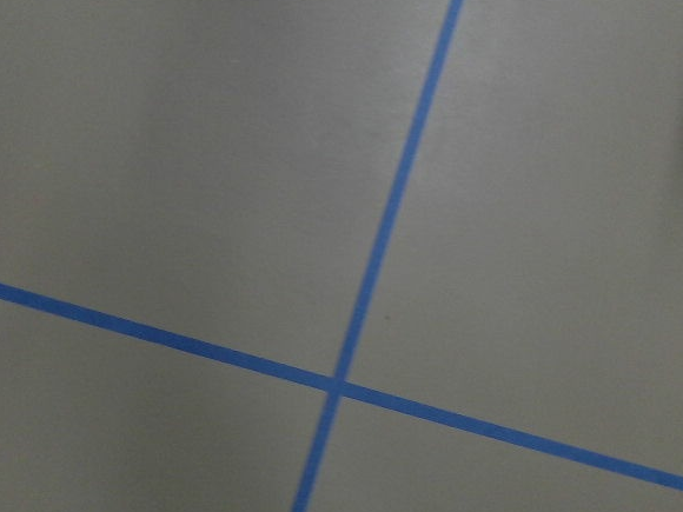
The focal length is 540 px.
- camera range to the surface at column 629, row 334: 42 centimeters
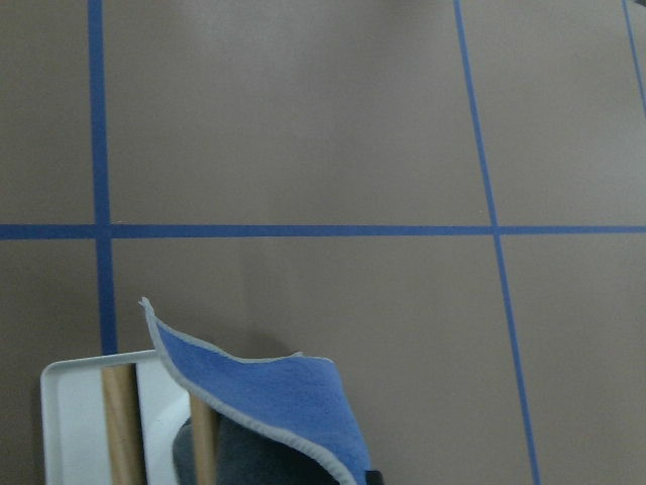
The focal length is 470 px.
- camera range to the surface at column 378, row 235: 45 centimeters
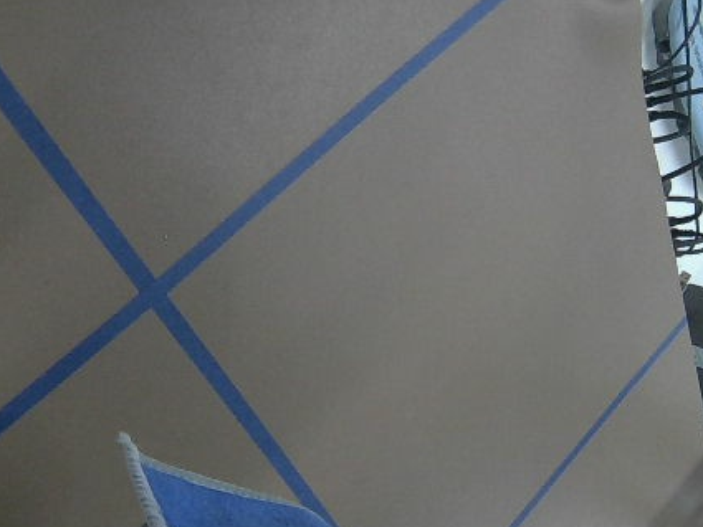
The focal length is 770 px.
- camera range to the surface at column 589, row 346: 65 centimeters
